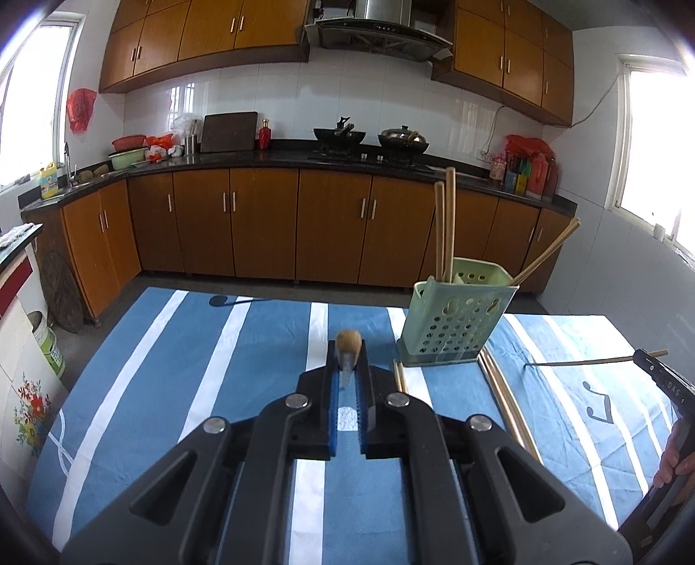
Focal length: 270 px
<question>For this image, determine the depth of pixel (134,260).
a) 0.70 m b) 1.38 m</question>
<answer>b</answer>
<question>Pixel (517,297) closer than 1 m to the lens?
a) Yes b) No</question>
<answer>b</answer>
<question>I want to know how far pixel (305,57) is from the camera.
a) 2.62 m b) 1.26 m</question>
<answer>b</answer>
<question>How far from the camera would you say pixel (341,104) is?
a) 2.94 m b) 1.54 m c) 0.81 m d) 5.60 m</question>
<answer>b</answer>
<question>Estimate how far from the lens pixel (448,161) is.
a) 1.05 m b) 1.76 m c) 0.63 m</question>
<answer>b</answer>
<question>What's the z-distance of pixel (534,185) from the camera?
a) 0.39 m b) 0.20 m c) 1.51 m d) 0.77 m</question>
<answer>c</answer>
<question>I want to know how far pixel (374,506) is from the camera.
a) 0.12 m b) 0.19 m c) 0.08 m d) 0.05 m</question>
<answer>b</answer>
